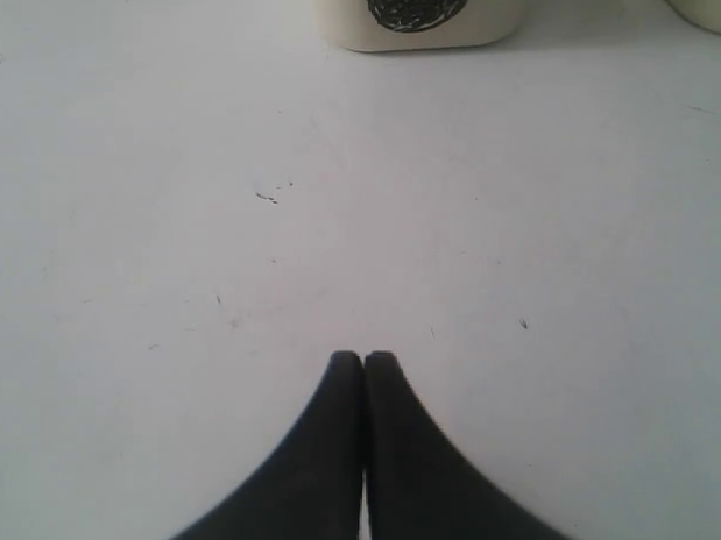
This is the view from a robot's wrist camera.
closer to camera (the spot at pixel <360, 406> vs the spot at pixel <435, 403>): The spot at pixel <360, 406>.
estimated 3D distance, the spot at pixel <435, 403> to the spot at pixel <431, 26>: 26.6 centimetres.
the spot at pixel <244, 364> depth (from camera): 24.5 centimetres.
the spot at pixel <340, 190> observed depth: 31.4 centimetres.
depth at the spot at pixel <431, 26>: 38.3 centimetres.
